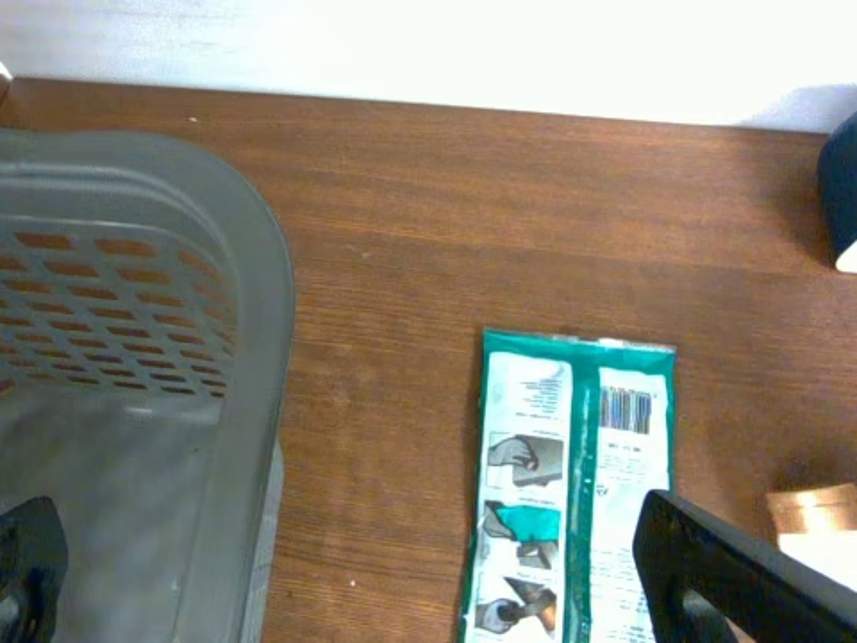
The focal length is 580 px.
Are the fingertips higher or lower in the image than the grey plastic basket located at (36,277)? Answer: The fingertips are lower in the image.
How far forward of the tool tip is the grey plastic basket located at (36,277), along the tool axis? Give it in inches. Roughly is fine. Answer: Still 7 inches.
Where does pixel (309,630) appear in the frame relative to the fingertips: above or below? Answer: In the frame, pixel (309,630) is below the fingertips.
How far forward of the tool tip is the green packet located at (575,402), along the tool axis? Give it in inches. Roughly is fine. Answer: Still 11 inches.
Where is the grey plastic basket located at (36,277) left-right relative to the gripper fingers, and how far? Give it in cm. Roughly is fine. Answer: 15 centimetres to the left, more or less.
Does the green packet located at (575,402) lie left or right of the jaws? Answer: I'm going with right.
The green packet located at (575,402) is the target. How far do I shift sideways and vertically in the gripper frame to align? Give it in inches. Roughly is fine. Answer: The gripper should go 6 inches to the right and 7 inches down.
